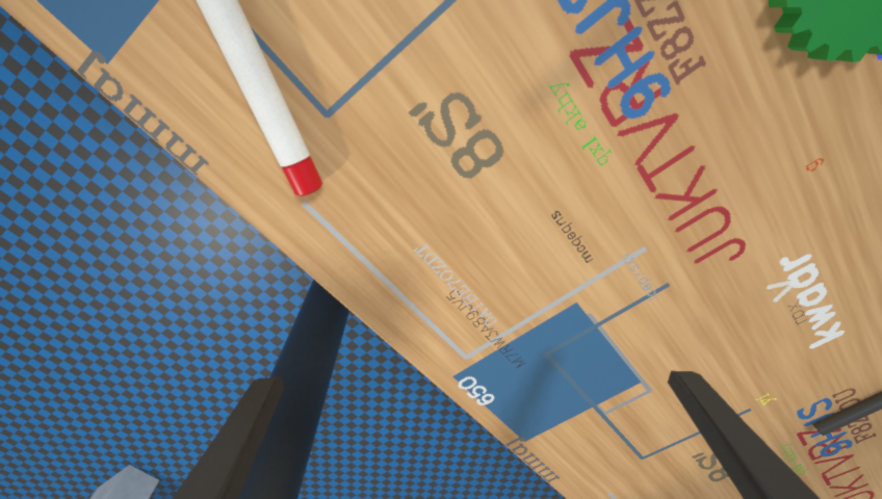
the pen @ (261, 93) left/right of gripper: left
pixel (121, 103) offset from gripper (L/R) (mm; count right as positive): -114
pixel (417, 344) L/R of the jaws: left
